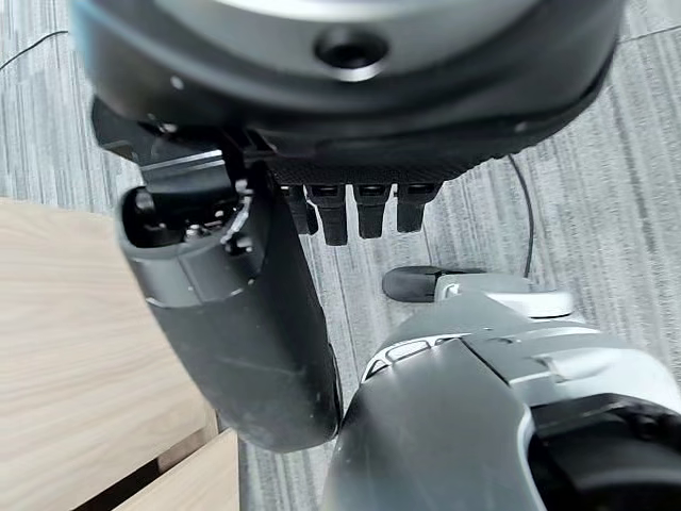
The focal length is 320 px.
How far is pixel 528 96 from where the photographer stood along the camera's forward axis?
0.166 ft

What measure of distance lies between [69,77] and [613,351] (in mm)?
1171

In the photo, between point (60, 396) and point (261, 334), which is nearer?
point (261, 334)

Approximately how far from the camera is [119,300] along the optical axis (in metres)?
0.525

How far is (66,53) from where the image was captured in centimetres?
81.6

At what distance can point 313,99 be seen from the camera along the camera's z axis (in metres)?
0.049

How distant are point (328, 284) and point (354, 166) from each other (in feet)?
1.930

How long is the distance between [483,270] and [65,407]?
663mm

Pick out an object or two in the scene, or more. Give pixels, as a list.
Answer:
- wooden panel (73, 352)

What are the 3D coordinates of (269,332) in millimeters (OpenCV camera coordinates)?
(-16, 15, 75)

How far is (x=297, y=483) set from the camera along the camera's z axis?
66.8 centimetres

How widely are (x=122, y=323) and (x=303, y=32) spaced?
0.605 metres

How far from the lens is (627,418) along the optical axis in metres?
0.096

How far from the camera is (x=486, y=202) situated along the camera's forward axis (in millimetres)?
581

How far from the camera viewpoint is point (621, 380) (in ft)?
0.402

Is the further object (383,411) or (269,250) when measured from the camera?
(383,411)

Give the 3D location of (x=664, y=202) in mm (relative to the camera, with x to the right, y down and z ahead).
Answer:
(529, -104, 518)
